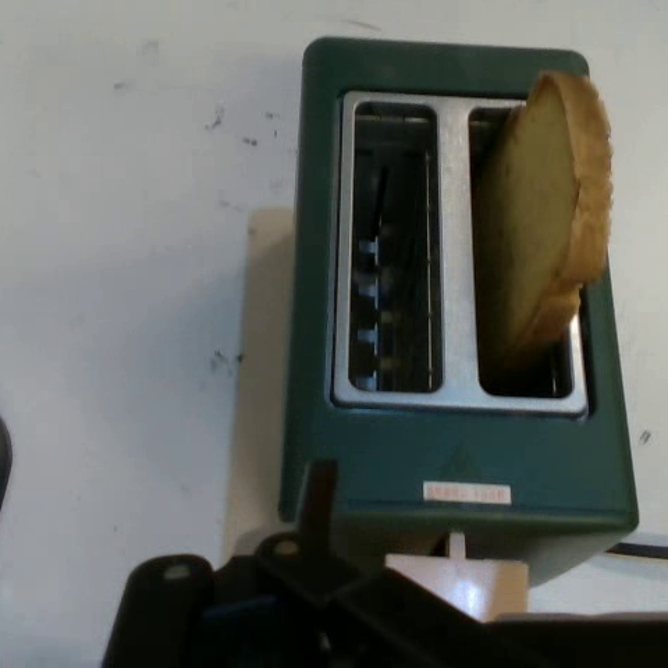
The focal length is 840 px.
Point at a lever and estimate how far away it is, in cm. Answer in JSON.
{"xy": [462, 582], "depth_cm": 29.1}
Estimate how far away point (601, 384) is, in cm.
30.5
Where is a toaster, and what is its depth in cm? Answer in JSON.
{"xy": [344, 279], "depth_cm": 31.4}
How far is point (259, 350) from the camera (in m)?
0.475
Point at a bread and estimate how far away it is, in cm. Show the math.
Position in the image: (551, 209)
Endpoints: (542, 74), (542, 358)
Span in pixels = 358 - 74 = 284 px
Real span: about 10.9 cm
Distance from the camera = focal length * real span / span in pixels = 840 * 10.9 / 284 = 32.2 cm
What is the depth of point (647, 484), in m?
0.460
